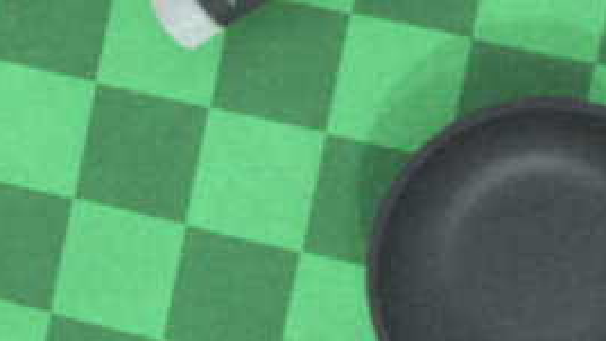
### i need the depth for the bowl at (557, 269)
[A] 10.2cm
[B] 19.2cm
[B] 19.2cm

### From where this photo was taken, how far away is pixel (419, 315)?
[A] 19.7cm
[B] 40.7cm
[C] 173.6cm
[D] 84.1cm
[A] 19.7cm

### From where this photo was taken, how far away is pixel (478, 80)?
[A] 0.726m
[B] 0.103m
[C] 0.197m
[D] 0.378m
[C] 0.197m

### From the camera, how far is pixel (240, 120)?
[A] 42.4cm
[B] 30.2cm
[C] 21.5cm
[C] 21.5cm

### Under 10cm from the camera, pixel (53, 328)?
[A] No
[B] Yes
[A] No

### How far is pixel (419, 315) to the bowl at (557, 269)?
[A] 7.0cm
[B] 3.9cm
[B] 3.9cm

